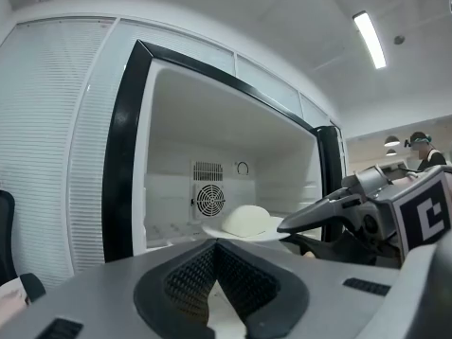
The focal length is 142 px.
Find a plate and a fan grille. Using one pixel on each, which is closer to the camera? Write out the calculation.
Plate: at (271, 231), depth ~ 17.4 cm
Fan grille: at (208, 199), depth ~ 34.6 cm
Depths: 17.4 < 34.6
Answer: plate
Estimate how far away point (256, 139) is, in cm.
29.1
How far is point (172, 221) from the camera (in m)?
0.30
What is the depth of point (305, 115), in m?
1.63
